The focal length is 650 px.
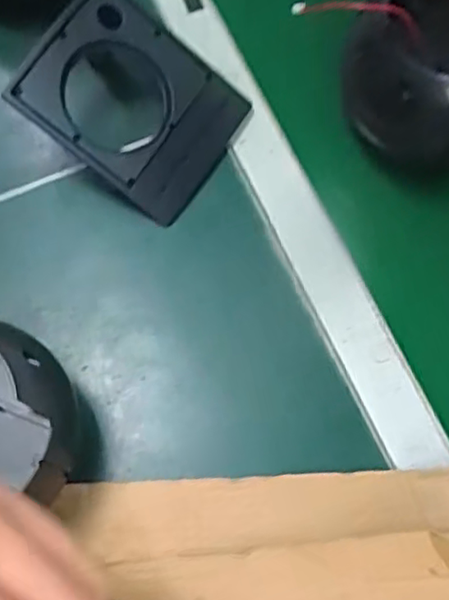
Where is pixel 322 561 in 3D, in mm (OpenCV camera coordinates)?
(59, 158, 379)

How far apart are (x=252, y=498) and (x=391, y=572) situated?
0.307 feet

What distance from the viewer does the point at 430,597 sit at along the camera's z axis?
0.362 m

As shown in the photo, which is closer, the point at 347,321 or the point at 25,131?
the point at 347,321

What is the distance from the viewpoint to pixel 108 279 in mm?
468

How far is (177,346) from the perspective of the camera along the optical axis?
443 mm

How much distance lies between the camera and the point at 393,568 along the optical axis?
37.0cm

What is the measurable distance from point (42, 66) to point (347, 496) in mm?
353

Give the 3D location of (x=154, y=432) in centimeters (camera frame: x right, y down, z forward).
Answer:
(-4.6, 8.8, 41.9)

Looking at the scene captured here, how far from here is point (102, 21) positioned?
18.40 inches

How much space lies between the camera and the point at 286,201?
19.03 inches

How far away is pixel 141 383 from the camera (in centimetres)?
43.2

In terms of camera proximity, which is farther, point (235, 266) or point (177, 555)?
point (235, 266)

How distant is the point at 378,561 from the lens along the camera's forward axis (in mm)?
373

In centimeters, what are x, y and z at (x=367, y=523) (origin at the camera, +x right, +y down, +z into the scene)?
(8.7, 13.6, 38.2)

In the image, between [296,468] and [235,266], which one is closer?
[296,468]

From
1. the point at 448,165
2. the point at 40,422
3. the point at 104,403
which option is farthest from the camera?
the point at 448,165

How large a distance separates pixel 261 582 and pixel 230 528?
0.037 m

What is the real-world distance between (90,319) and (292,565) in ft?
0.702

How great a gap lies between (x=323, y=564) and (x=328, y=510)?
0.032 metres

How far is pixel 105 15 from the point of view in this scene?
0.468 m

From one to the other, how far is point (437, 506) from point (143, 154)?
30.7 cm

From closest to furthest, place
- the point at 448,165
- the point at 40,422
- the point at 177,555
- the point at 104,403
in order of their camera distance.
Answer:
the point at 40,422 → the point at 177,555 → the point at 104,403 → the point at 448,165
